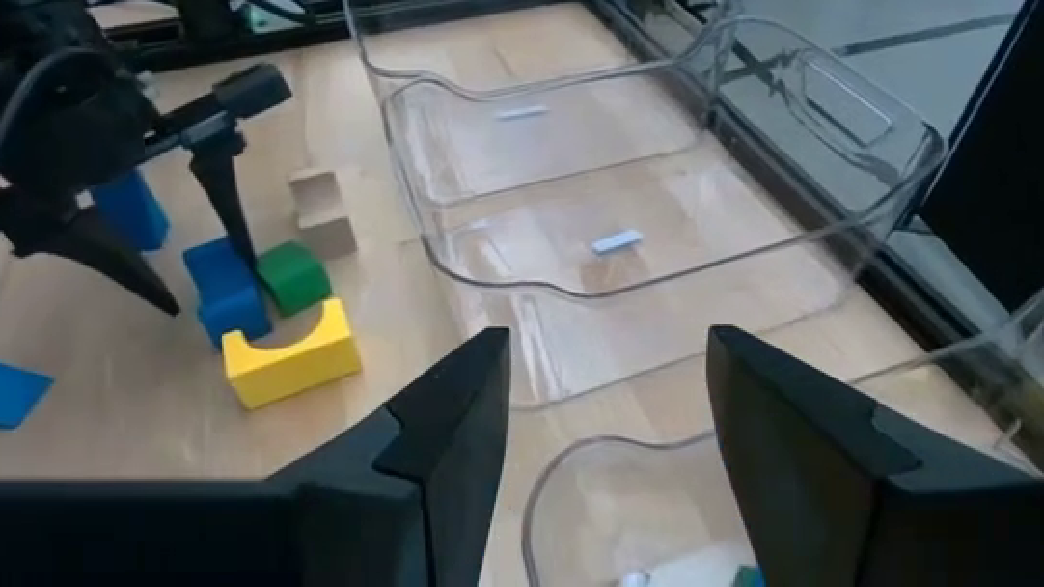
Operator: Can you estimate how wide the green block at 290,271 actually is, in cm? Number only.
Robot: 3.1
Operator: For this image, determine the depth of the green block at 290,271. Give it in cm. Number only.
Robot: 35.4
